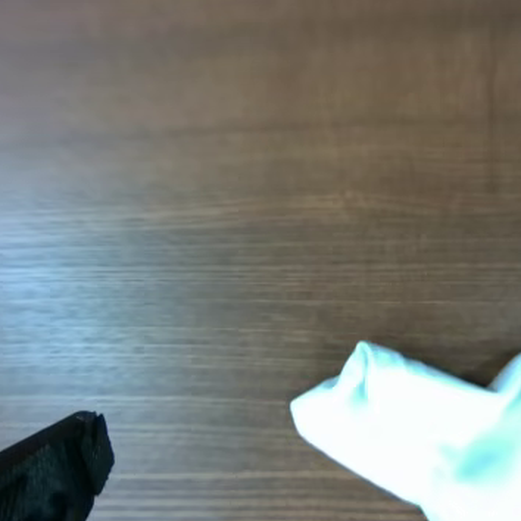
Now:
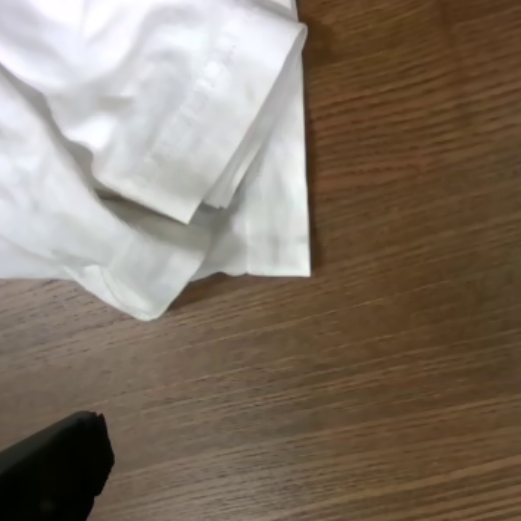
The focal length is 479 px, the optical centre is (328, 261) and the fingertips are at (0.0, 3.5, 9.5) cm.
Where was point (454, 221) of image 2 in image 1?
[468, 257]
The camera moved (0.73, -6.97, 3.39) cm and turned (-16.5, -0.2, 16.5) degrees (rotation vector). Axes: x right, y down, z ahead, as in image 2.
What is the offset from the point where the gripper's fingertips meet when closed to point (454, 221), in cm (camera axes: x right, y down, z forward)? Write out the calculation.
Match in image 1: (468, 257)
Lens distortion: small
Corrected for the turn = (468, 257) rotated by (16.5, 0.2, -16.5) degrees = (450, 73)
Disparity in y = 73 - 221 = -148 px
Pixels from centre = 73 - 261 = -188 px
Depth = (focal length * move down - pixels from centre * move ahead) / disparity = (479 * (-6.97) - (-188) * 3.39) / (-148) = (-3338.63 - (-637.32)) / (-148) = -2701.31 / (-148) = 18.3 cm
Right of the camera = (x - centre x) * depth / focal length = (454 - 328) * 18.3 / 479 = 4.8 cm
Down from the camera = (y - centre y) * depth / focal length = (221 - 261) * 18.3 / 479 = -1.5 cm
Offset = (right, down, depth) - fingertips = (4.8, -1.5, 18.3) - (0.0, 3.5, 9.5) = (4.8, -5.0, 8.8) cm
Between the fingers? no
